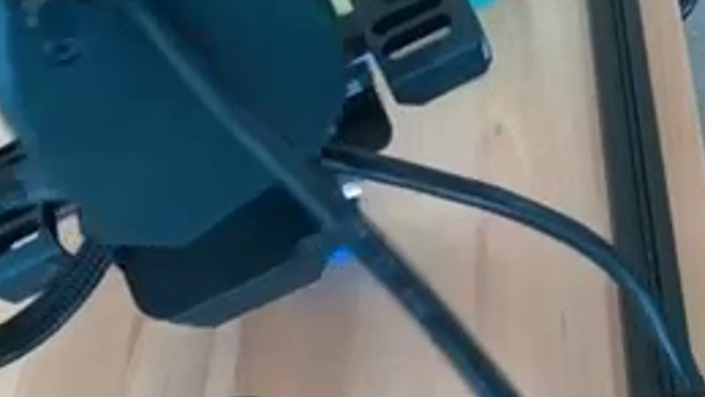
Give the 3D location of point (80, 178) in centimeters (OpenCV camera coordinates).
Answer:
(-5.2, -0.3, 17.1)

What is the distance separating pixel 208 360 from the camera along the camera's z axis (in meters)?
0.346

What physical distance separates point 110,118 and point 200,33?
0.023 meters

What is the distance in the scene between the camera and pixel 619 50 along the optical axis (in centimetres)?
37.8

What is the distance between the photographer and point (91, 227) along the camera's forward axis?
179mm

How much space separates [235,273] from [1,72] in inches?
3.57

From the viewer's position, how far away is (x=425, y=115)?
1.299 feet

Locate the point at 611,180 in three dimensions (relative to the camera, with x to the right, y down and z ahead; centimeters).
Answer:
(10.2, -0.6, 34.5)

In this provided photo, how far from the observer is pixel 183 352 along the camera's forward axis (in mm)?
351

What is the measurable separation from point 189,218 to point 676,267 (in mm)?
190

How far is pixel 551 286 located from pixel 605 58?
0.355 ft

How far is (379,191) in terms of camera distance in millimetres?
376

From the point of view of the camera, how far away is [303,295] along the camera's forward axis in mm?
354

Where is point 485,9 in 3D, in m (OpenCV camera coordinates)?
(0.063, -0.088, 0.425)

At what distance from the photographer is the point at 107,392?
0.348 meters

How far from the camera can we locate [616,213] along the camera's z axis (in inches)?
13.10

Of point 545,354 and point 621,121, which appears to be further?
point 621,121

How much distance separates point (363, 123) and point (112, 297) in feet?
0.547

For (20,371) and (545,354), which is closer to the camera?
(545,354)
